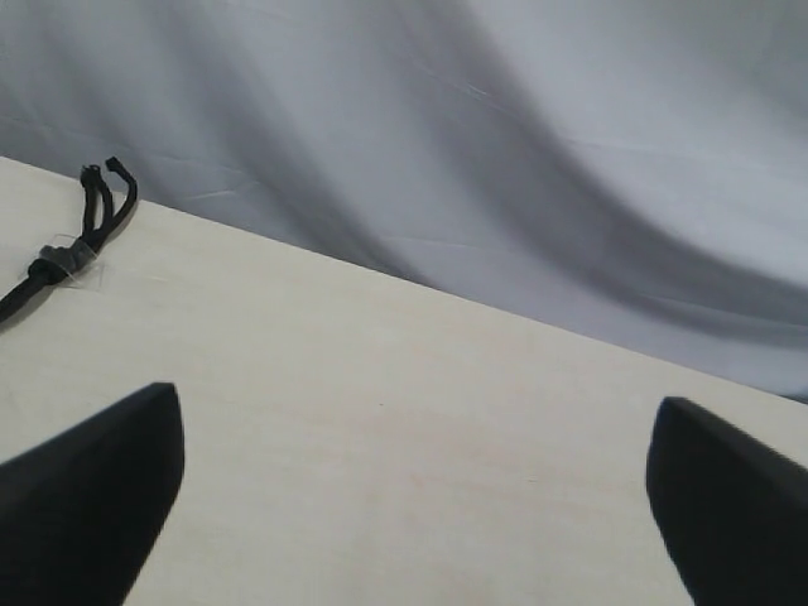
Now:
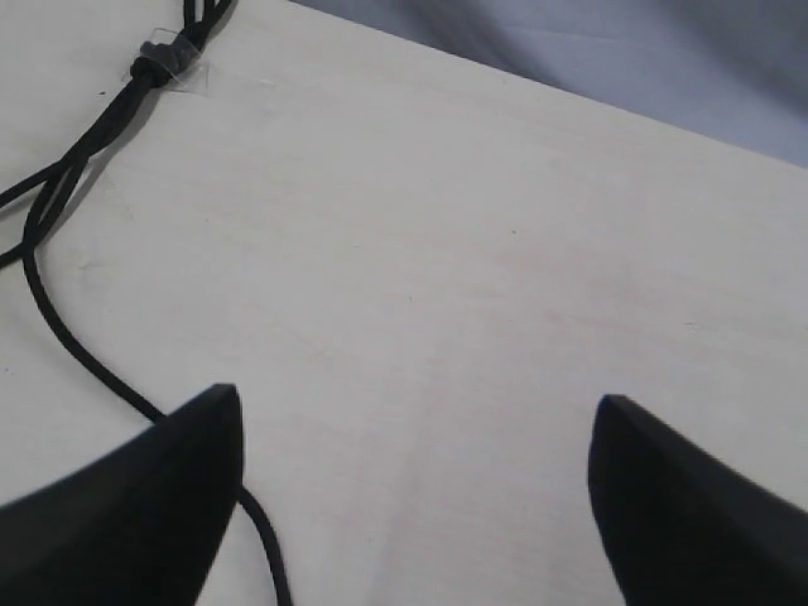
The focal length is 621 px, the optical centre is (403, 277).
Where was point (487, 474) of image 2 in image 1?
out of view
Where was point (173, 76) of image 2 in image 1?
[69, 274]
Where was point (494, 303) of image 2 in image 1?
[362, 470]
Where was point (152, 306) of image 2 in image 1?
hidden
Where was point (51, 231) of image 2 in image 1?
out of view
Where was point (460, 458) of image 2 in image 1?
out of view
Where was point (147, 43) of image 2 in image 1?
[47, 247]
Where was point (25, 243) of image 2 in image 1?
out of view
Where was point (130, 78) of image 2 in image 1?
[26, 277]
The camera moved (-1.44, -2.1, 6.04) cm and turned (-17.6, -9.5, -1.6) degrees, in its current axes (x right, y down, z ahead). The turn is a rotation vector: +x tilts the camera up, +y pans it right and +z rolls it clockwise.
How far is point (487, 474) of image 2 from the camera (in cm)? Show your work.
In image 1: out of view, so can't triangulate
Estimated depth ~ 35.2 cm
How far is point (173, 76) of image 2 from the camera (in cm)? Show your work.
In image 1: (69, 274)
Lens distortion: small
Corrected for the turn = (69, 274) rotated by (17.6, 9.5, 1.6) degrees = (182, 76)
Parallax in x = 182 - 173 = 9 px, too small to triangulate
Estimated depth ~ 45.0 cm
